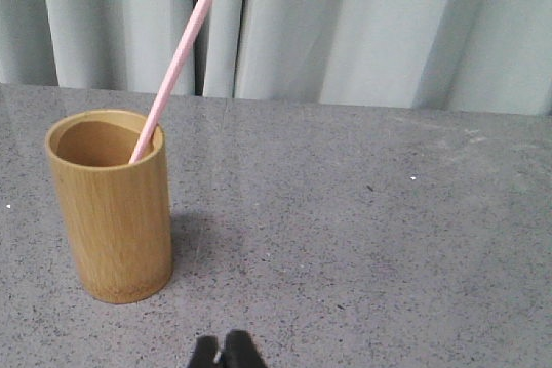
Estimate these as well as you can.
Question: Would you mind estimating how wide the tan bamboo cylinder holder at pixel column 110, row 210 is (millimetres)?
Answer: 74 millimetres

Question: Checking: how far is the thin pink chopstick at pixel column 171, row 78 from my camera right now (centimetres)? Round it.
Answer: 34 centimetres

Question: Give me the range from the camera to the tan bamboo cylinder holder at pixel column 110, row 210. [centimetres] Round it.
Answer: 34 centimetres

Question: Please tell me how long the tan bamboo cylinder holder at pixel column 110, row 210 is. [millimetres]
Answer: 148 millimetres

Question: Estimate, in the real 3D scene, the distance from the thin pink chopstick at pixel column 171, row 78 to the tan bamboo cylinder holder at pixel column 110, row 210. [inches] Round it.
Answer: 4 inches

